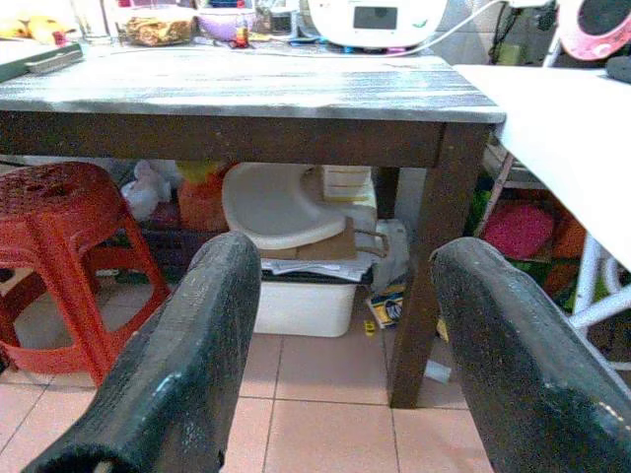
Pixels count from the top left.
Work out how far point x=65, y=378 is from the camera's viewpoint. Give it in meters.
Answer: 0.991 meters.
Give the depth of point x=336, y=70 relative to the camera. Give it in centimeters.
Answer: 67.9 centimeters.
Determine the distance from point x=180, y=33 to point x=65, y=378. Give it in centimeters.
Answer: 86.5 centimeters.
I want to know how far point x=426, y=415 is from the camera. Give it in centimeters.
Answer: 90.0 centimeters.
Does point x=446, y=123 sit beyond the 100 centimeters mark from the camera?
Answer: No.
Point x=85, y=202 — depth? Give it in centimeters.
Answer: 81.0 centimeters.
